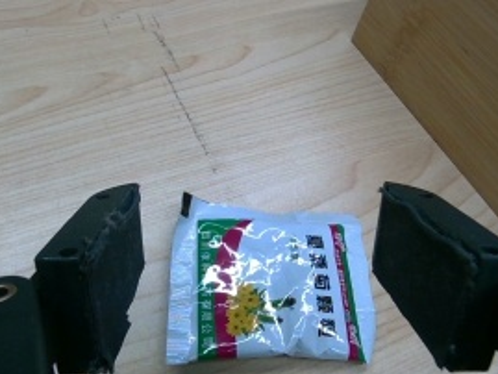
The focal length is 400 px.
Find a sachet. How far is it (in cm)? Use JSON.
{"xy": [269, 291], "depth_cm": 15.6}
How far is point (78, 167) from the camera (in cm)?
18.2
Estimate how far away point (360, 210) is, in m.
0.189
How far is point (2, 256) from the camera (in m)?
0.157
